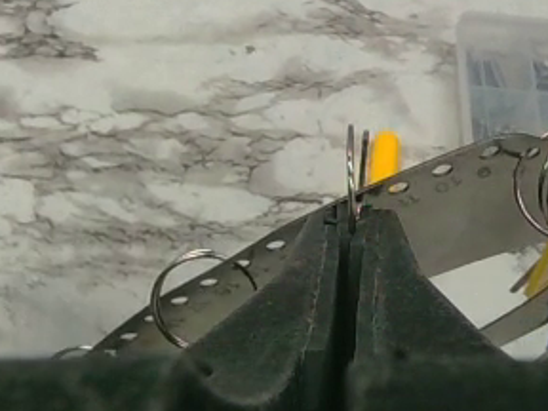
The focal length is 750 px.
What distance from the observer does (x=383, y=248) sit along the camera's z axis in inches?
4.56

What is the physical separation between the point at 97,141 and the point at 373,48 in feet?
0.673

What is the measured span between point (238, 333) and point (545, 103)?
438 mm

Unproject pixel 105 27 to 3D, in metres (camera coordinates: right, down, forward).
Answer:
(-0.119, -0.128, 0.547)

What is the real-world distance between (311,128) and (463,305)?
6.16 inches

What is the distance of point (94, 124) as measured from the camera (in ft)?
1.665

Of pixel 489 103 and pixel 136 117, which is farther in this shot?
pixel 136 117

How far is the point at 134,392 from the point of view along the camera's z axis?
0.035 meters

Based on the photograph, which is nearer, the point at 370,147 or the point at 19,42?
the point at 370,147

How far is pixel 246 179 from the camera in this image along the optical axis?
1.607 ft

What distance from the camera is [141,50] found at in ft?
1.766

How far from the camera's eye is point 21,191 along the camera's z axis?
482 millimetres

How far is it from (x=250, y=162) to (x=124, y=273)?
10.4 cm

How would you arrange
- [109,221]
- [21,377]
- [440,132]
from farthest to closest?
[440,132], [109,221], [21,377]

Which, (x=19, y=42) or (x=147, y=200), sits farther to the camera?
(x=19, y=42)

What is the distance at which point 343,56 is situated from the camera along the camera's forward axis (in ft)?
1.775

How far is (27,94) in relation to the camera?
517 millimetres

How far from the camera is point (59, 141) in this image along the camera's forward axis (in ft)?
1.642

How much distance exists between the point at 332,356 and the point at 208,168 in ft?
1.372

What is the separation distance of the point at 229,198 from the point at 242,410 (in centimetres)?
44.0

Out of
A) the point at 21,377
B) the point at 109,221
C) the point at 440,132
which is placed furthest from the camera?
the point at 440,132

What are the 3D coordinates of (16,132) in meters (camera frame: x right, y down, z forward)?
(-0.162, -0.048, 0.503)

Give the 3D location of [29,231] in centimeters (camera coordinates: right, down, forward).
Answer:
(-14.2, 1.4, 47.0)
